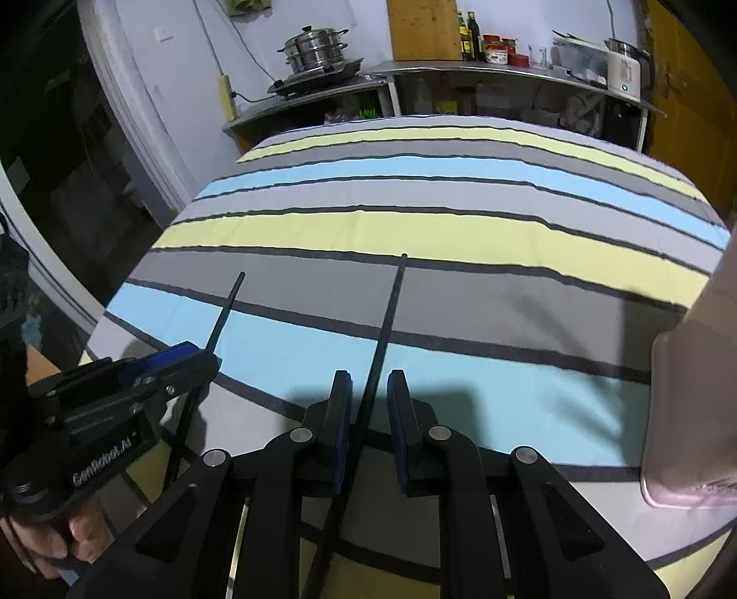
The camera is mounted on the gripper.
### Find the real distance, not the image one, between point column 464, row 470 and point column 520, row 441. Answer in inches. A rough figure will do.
Roughly 2 in.

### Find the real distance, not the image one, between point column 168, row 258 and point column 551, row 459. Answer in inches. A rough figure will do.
Roughly 14 in.

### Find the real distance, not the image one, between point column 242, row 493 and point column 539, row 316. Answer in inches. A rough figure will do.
Roughly 6 in.

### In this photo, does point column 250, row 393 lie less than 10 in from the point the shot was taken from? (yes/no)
Yes.

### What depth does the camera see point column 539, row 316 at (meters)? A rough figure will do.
The camera is 0.13 m from point column 539, row 316.

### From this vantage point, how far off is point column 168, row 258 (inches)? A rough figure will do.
About 10 in.

